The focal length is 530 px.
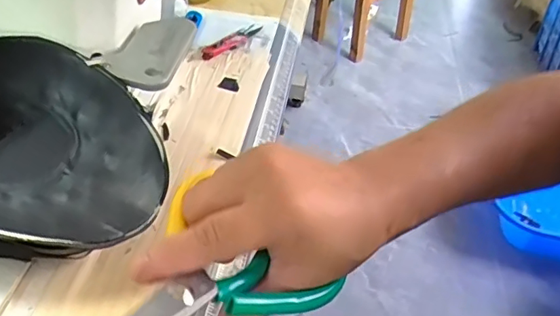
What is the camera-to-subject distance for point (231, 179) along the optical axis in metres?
0.267

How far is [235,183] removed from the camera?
10.32 inches

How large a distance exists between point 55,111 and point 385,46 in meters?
1.863

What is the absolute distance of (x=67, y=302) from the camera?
15.04 inches

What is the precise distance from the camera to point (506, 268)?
48.03 inches

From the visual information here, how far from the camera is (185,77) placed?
0.590 meters

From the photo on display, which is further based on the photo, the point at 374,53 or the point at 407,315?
the point at 374,53

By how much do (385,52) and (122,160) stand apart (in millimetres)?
1837

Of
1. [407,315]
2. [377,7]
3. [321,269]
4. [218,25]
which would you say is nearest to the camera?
[321,269]

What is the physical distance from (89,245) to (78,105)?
0.125 m

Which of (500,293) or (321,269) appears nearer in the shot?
(321,269)

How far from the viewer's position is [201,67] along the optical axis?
60.8 centimetres

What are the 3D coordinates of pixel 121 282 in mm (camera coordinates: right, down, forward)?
(-120, 94, 400)

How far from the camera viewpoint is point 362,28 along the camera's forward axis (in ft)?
6.674

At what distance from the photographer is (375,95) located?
6.250 feet

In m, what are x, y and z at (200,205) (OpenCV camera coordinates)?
(-0.040, 0.024, 0.264)

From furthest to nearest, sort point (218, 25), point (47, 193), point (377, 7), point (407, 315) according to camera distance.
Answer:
point (377, 7), point (407, 315), point (218, 25), point (47, 193)

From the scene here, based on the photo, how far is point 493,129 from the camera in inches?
13.07

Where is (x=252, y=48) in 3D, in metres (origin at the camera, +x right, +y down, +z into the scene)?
(-0.034, -0.135, 0.647)

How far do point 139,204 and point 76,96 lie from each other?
0.384 feet

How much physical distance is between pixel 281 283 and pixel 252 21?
484mm

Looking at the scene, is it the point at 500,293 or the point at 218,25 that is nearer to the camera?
the point at 218,25

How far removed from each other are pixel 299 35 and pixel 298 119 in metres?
1.058
